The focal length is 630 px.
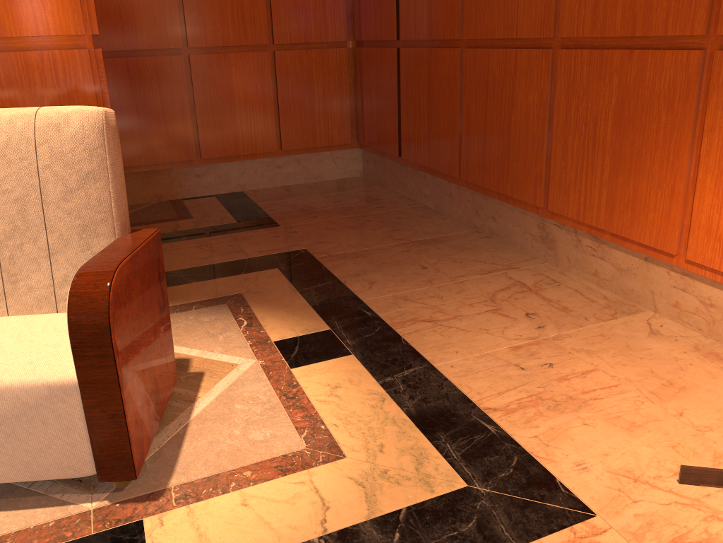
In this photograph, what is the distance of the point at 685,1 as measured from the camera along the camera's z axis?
219 centimetres

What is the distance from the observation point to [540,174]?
3.07 meters

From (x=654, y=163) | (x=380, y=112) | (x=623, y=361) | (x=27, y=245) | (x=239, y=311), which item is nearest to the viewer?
(x=27, y=245)

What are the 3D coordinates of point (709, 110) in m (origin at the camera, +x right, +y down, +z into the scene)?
(1.21, -0.47, 2.18)

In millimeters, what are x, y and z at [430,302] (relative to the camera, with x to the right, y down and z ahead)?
(306, 248, 2783)

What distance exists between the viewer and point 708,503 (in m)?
1.56

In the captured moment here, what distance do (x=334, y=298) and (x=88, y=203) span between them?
1.27 metres

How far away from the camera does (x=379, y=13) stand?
4431 millimetres

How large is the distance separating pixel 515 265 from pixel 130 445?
6.96ft

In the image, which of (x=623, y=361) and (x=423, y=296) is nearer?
(x=623, y=361)

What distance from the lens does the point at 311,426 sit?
6.32 feet

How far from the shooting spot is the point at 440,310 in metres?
2.70

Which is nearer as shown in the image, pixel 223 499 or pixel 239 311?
pixel 223 499

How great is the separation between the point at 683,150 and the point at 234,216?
2825 mm

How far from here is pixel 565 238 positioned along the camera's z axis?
305cm

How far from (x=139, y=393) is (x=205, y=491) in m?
0.32

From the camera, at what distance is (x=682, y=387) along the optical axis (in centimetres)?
206

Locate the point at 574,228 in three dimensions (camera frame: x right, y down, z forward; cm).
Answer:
(100, -9, 294)

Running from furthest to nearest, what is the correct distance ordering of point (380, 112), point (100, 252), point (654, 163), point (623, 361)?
1. point (380, 112)
2. point (654, 163)
3. point (623, 361)
4. point (100, 252)

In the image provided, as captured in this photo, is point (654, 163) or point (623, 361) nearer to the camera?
point (623, 361)

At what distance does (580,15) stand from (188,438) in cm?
227

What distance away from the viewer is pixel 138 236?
1.91 metres

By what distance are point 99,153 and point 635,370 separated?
1892 millimetres
